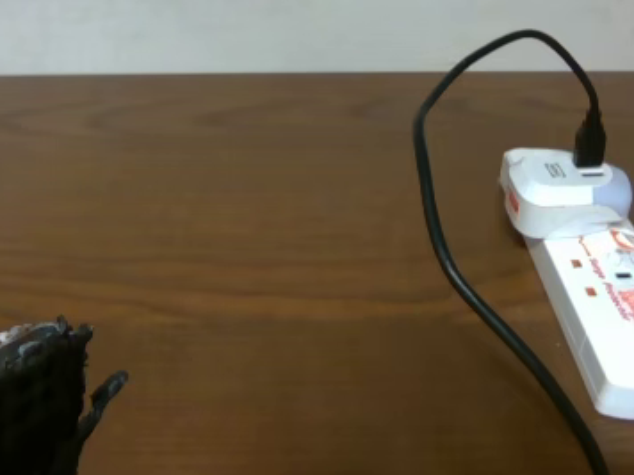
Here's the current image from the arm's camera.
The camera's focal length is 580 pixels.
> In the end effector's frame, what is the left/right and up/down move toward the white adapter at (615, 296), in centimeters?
right: 13.4 cm, down: 11.9 cm
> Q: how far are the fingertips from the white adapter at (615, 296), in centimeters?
~25.1 cm
